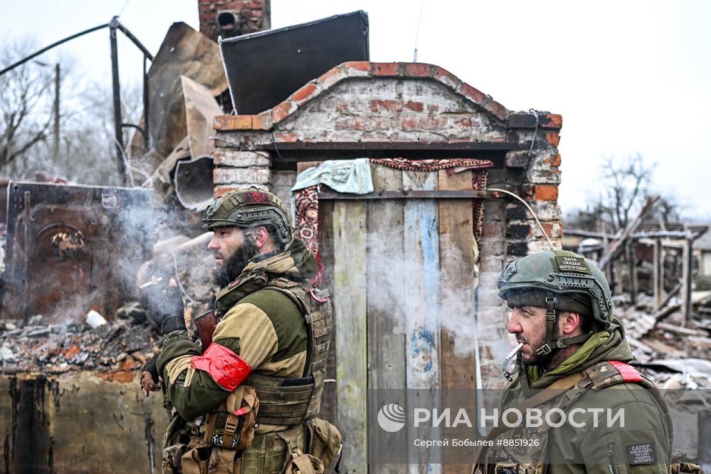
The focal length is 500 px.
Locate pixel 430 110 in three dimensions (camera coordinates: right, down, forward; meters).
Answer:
(0.53, -0.89, 3.53)

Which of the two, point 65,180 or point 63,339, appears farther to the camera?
point 65,180

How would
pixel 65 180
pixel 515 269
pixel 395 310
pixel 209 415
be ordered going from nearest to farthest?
pixel 515 269 → pixel 209 415 → pixel 395 310 → pixel 65 180

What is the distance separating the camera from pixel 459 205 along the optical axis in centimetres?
345

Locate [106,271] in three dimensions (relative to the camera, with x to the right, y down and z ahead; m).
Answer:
(-2.13, 0.30, 4.37)

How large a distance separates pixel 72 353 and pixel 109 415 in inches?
24.1

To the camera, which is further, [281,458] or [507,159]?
[507,159]

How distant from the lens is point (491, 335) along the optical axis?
349 cm

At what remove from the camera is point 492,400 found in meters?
3.47

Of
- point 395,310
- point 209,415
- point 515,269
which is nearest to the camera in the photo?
point 515,269

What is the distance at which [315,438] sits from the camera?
271 centimetres

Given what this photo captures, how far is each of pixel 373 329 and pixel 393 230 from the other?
0.69 meters

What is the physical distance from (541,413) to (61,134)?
28515 millimetres

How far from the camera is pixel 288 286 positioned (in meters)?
2.41

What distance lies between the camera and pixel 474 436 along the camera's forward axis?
3.49 meters

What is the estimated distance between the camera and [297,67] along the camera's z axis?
4337 millimetres

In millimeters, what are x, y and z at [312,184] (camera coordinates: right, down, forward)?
(-286, -353, 3359)

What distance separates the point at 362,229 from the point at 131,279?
89.0 inches

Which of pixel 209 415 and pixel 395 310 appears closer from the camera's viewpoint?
pixel 209 415

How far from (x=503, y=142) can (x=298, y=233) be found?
155 cm

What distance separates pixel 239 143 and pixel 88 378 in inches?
77.2

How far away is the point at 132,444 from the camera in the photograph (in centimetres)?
357

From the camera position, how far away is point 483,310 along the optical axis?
350 centimetres
